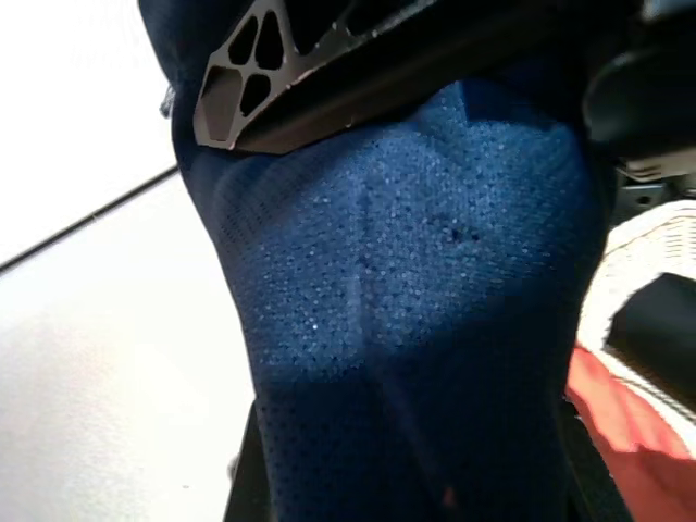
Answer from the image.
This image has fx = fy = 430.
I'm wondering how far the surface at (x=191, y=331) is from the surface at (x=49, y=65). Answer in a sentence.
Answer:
The distance from the surface at (x=49, y=65) to the surface at (x=191, y=331) is 1.09 meters.
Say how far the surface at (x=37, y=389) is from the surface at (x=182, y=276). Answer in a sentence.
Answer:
The segment joining the surface at (x=37, y=389) and the surface at (x=182, y=276) has a length of 0.44 meters.
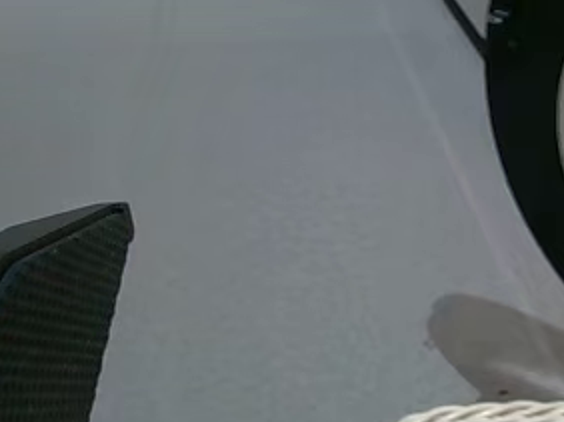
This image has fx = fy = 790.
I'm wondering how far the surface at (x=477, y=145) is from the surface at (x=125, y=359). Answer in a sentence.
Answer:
The distance from the surface at (x=125, y=359) to the surface at (x=477, y=145) is 0.61 meters.
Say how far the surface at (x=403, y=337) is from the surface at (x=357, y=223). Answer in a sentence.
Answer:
The segment joining the surface at (x=403, y=337) and the surface at (x=357, y=223) has a length of 0.21 meters.
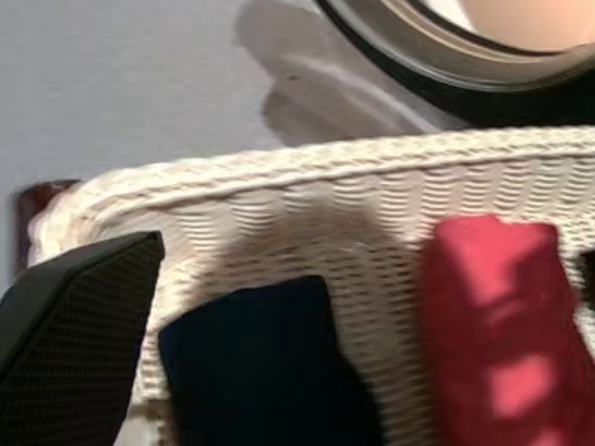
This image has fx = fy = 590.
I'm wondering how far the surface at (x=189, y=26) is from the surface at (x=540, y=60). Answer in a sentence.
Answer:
The distance from the surface at (x=540, y=60) to the surface at (x=189, y=26) is 0.58 meters.
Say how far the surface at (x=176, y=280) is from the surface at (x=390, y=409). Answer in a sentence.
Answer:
The segment joining the surface at (x=176, y=280) and the surface at (x=390, y=409) has a length of 0.12 meters.
